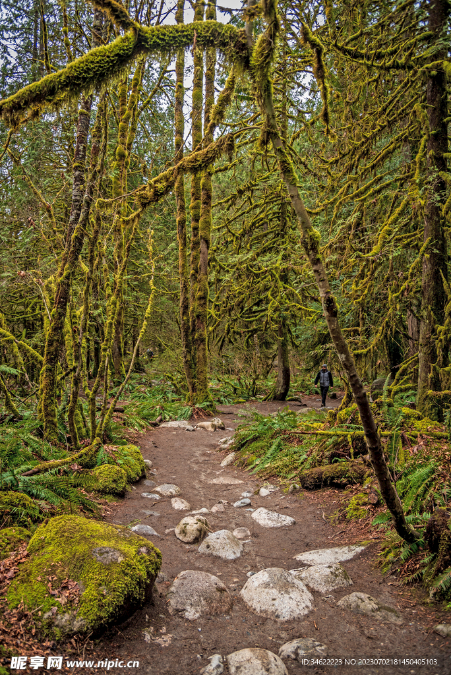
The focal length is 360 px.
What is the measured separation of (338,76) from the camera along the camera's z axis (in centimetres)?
757

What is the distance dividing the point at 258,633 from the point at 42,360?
4919 millimetres

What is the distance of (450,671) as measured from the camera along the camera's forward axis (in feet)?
7.29

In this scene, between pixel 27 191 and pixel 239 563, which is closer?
pixel 239 563

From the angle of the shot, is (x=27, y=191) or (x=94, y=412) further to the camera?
(x=27, y=191)

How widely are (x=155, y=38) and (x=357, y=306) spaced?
15.6 feet

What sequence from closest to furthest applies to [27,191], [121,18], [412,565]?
[121,18]
[412,565]
[27,191]

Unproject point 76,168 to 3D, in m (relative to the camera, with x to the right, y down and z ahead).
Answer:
(-2.26, -2.56, 5.51)

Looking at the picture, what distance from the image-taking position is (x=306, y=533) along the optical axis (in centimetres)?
445

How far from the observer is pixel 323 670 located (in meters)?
2.40

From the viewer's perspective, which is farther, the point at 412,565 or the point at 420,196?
the point at 420,196

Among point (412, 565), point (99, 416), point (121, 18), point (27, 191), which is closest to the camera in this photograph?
point (121, 18)

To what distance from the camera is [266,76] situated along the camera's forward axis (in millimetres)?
2609

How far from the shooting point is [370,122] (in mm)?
6930

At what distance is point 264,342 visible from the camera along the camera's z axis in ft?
48.1

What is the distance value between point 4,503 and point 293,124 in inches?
535

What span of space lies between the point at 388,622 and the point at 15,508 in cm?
331

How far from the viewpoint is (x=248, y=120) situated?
10016mm

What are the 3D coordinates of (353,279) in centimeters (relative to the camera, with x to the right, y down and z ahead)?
(227, -103, 646)

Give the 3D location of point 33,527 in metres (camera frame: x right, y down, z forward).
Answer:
(-1.80, 1.78, 3.41)

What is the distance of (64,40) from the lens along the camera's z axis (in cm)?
566

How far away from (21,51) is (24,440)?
9.95 meters

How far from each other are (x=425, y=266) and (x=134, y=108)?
5353 mm
